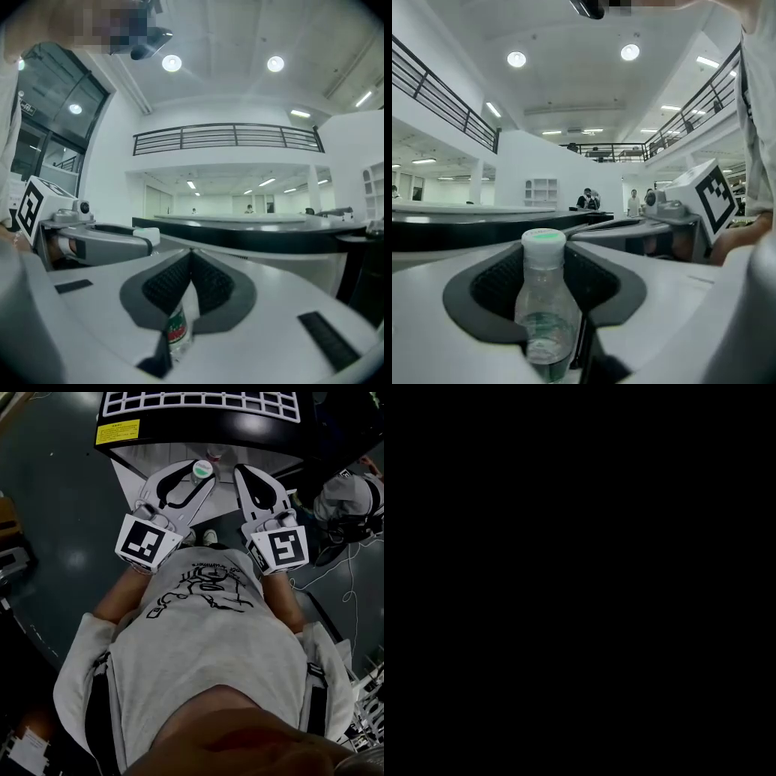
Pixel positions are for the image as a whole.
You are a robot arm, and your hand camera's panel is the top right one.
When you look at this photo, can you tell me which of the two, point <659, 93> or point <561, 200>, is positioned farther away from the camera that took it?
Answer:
Point <659, 93>.
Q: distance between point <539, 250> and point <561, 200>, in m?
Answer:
Roughly 3.90 m.
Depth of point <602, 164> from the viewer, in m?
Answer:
Roughly 4.37 m.
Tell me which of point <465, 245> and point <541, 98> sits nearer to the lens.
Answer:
Point <465, 245>.
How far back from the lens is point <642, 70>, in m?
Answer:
Roughly 4.05 m.
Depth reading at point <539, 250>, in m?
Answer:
Roughly 0.10 m.
